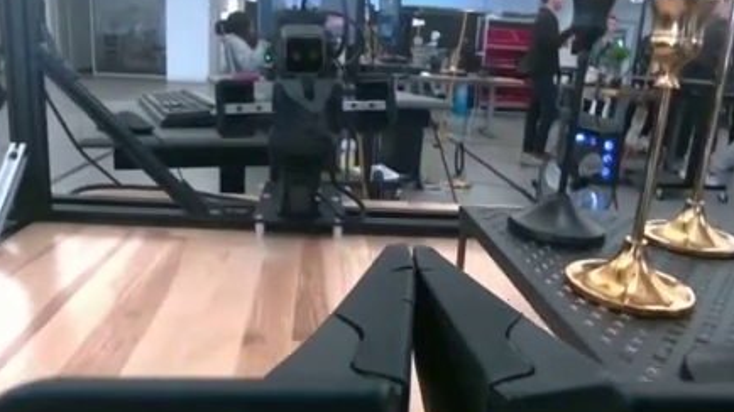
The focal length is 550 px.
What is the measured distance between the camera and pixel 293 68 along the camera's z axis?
23.32 inches

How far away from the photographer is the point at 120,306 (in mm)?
521

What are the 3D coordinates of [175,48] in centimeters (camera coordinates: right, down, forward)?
(-158.9, -130.9, 444.7)

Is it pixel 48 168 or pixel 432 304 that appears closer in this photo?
pixel 432 304

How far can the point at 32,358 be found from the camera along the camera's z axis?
1.406 feet

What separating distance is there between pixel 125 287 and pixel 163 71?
172.78 inches

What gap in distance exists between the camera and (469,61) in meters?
4.882

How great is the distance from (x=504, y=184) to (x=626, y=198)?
35.72 inches

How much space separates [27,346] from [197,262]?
20.8 centimetres

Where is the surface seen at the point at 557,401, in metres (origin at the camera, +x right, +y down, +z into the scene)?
(0.015, 0.016, 0.045)

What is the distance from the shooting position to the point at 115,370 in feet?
1.399

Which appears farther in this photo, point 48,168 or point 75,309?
point 48,168

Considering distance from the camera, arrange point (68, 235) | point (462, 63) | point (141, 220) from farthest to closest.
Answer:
point (462, 63) → point (141, 220) → point (68, 235)

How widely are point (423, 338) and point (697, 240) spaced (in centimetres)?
35.7

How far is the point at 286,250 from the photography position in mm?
682

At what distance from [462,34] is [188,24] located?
7.695 feet

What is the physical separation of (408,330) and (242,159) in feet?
3.296

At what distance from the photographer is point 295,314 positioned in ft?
1.754

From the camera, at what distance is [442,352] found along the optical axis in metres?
0.078

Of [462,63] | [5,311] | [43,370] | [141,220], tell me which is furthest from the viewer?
[462,63]

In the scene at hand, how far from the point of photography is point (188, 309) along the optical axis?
52.5 cm

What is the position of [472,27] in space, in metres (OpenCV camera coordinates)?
(0.941, -1.594, 4.838)
